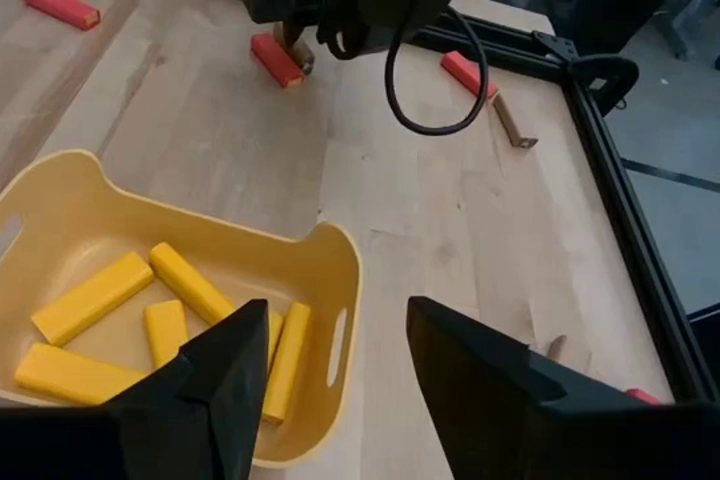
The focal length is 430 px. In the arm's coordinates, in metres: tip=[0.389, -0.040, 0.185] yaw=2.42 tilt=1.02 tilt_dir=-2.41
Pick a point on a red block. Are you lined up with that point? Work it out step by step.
Red block: pixel (283, 67)
Where the gripper would land if lowered straight down: (263, 451)
Gap right in the picture ≈ 0.001 m
Gap up in the picture ≈ 0.364 m
Picture right, in the arm's axes = (cos(yaw), sin(yaw)) = (cos(2.42), sin(2.42)) = (-0.751, 0.661)
Picture up, in the arm's axes = (-sin(yaw), cos(yaw)) = (-0.661, -0.751)
Move = gap right × picture right + gap up × picture up = 0.001 × (-0.751, 0.661) + 0.364 × (-0.661, -0.751) = (-0.241, -0.273) m
Target = tip + move = (0.389, -0.040) + (-0.241, -0.273) = (0.148, -0.313) m
Distance to move = √((-0.241)² + (-0.273)²) = 0.364 m
Lined up (within 0.02 m)? 0.364 ≥ 0.02, so no
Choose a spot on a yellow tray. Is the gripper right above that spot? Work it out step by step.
Yellow tray: pixel (63, 220)
Where the gripper would land if lowered straight down: (263, 451)
Gap right in the picture ≈ -0.139 m
Gap up in the picture ≈ 0.126 m
Picture right, in the arm's axes = (cos(yaw), sin(yaw)) = (cos(2.42), sin(2.42)) = (-0.751, 0.661)
Picture up, in the arm's axes = (-sin(yaw), cos(yaw)) = (-0.661, -0.751)
Move = gap right × picture right + gap up × picture up = -0.139 × (-0.751, 0.661) + 0.126 × (-0.661, -0.751) = (0.021, -0.187) m
Target = tip + move = (0.389, -0.040) + (0.021, -0.187) = (0.410, -0.227) m
Distance to move = √(0.021² + (-0.187)²) = 0.188 m
Lined up (within 0.02 m)? 0.188 ≥ 0.02, so no
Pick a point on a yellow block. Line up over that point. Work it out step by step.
Yellow block: pixel (66, 318)
Where the gripper would land if lowered straight down: (263, 451)
Gap right in the picture ≈ -0.124 m
Gap up in the picture ≈ 0.068 m
Picture right, in the arm's axes = (cos(yaw), sin(yaw)) = (cos(2.42), sin(2.42)) = (-0.751, 0.661)
Picture up, in the arm's axes = (-sin(yaw), cos(yaw)) = (-0.661, -0.751)
Move = gap right × picture right + gap up × picture up = -0.124 × (-0.751, 0.661) + 0.068 × (-0.661, -0.751) = (0.048, -0.133) m
Target = tip + move = (0.389, -0.040) + (0.048, -0.133) = (0.437, -0.173) m
Distance to move = √(0.048² + (-0.133)²) = 0.141 m
Lined up already (within 0.02 m)? 0.141 ≥ 0.02, so no
